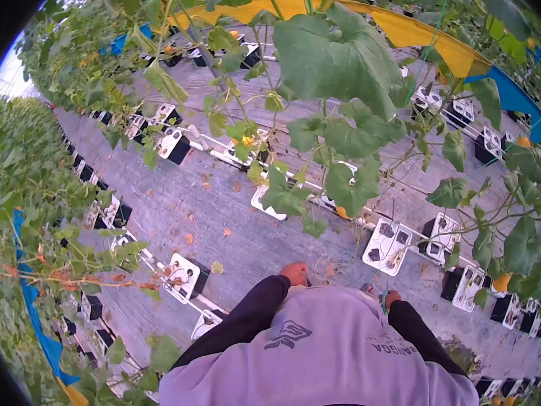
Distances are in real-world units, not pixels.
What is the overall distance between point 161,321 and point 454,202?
2230mm

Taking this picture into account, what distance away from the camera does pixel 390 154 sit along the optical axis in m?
1.37

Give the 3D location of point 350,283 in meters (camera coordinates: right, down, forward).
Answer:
(0.555, 0.559, 1.303)

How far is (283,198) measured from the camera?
0.48 m

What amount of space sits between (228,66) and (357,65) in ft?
2.19

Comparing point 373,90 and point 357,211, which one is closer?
point 373,90

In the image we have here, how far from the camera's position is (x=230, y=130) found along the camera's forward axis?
747mm

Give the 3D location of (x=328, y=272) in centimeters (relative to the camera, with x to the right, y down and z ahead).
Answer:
(39.7, 48.2, 134.9)

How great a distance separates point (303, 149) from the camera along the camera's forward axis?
1.905 feet

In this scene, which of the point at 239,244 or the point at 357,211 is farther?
the point at 239,244

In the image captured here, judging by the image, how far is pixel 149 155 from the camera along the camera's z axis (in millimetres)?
1577

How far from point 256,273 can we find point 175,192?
3.512ft

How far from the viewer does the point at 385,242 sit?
43.48 inches

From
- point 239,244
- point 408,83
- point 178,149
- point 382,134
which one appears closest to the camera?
point 382,134

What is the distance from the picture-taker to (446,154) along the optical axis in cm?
53.9

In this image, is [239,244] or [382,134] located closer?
[382,134]

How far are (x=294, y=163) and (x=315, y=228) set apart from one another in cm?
82.1

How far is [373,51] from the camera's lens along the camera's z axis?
0.18m

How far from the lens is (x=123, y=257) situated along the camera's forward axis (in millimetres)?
1055

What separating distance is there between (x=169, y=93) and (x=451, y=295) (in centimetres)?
188.3

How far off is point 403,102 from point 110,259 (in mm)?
1712

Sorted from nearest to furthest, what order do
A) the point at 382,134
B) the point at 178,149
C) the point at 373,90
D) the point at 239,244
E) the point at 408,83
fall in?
the point at 373,90 < the point at 382,134 < the point at 408,83 < the point at 239,244 < the point at 178,149

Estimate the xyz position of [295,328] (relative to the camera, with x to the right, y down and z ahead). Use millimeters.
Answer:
(35, 190, 274)
